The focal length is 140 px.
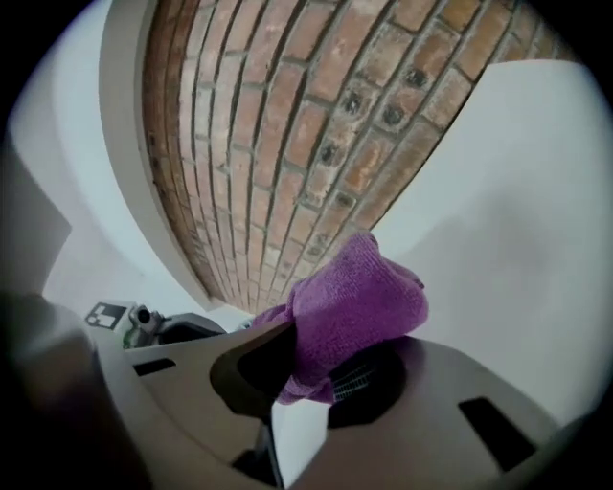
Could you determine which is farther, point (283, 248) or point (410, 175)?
point (283, 248)

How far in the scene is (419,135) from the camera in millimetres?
166

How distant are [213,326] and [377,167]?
13.49 inches

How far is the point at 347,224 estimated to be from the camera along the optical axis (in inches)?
12.82

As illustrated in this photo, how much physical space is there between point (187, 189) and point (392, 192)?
55.8 centimetres

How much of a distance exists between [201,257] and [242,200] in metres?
0.523

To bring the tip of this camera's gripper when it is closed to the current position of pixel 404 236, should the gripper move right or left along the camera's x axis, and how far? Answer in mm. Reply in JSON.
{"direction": "right", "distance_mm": 160}

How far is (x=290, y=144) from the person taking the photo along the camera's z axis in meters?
0.231

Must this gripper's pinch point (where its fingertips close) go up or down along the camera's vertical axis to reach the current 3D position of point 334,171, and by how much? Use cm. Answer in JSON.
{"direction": "up", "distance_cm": 19.6}

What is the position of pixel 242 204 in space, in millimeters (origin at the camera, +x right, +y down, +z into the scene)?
(-180, -115, 351)

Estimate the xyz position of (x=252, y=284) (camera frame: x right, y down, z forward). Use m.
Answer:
(-0.301, 0.189, 0.699)

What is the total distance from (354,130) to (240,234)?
1.370ft

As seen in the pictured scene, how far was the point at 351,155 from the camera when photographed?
0.223 m

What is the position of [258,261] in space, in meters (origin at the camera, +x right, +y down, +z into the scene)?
(-0.201, 0.053, 0.529)

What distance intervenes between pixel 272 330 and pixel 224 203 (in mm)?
398

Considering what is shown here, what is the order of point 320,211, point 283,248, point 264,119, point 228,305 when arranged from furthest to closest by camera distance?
point 228,305 → point 283,248 → point 320,211 → point 264,119

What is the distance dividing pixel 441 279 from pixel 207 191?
0.530 metres

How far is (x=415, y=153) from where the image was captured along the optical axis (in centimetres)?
18.8

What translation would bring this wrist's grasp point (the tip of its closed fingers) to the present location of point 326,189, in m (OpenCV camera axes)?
(0.038, -0.171, 0.173)

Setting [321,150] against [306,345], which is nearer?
[306,345]

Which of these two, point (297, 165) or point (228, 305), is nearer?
point (297, 165)

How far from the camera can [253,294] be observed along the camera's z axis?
0.796 meters

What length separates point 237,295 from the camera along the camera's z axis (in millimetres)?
899

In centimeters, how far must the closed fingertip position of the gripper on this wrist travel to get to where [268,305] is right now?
87.8

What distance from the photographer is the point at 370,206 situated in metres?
0.281

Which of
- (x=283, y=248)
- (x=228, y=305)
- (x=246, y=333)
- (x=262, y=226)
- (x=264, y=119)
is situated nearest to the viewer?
(x=246, y=333)

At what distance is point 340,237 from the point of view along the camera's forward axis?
0.359m
